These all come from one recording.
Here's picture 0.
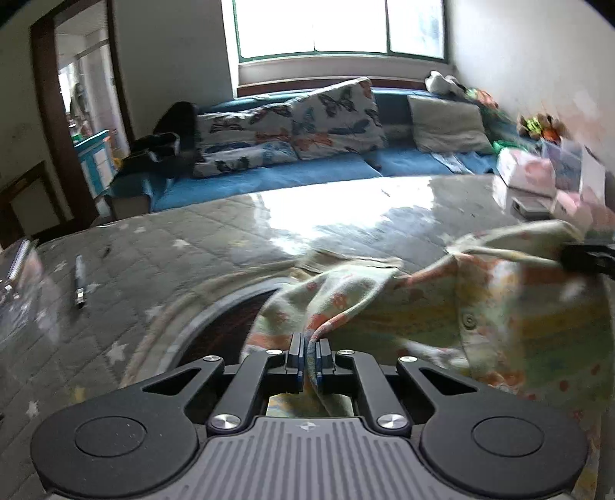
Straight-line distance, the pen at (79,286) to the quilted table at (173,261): 144 mm.
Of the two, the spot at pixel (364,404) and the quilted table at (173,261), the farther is the quilted table at (173,261).
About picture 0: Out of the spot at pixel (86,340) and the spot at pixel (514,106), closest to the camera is the spot at pixel (86,340).
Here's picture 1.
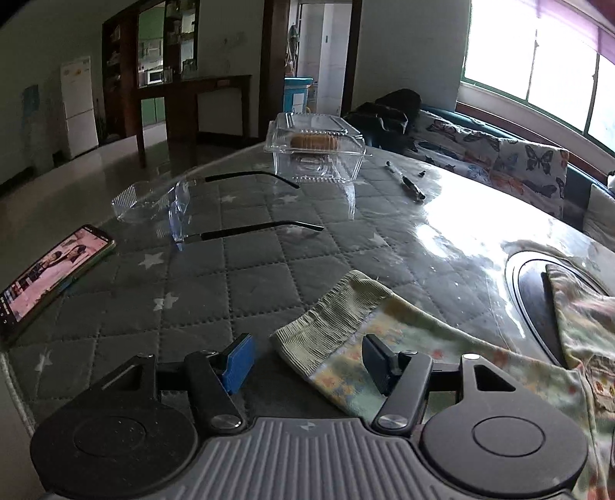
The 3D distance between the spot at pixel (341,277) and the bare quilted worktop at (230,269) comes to 96 mm.
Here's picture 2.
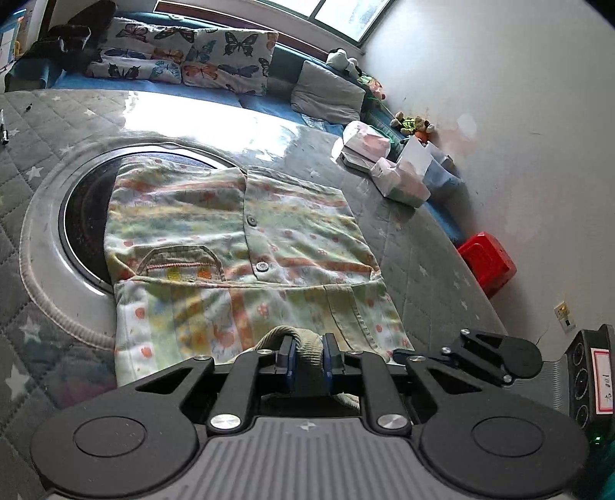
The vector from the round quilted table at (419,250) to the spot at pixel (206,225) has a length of 386 mm.
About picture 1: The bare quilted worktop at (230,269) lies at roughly 237 mm from the camera.
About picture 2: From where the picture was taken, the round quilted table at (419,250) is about 508 mm away.
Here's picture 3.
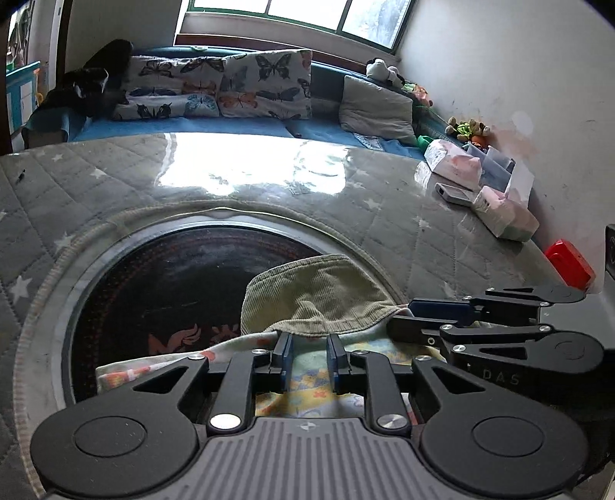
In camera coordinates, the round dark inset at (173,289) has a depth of 187 mm.
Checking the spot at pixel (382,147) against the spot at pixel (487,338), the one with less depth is the spot at pixel (487,338).
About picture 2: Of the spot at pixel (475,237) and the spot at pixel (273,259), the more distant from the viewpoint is the spot at pixel (475,237).
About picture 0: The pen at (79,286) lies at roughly 280 mm from the camera.
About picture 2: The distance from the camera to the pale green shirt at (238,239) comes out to 296 mm.
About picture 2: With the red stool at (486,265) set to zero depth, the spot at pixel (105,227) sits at -1148 mm.
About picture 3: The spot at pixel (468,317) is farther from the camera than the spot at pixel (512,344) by 75 mm.
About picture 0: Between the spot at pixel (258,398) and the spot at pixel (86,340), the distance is 265 mm.
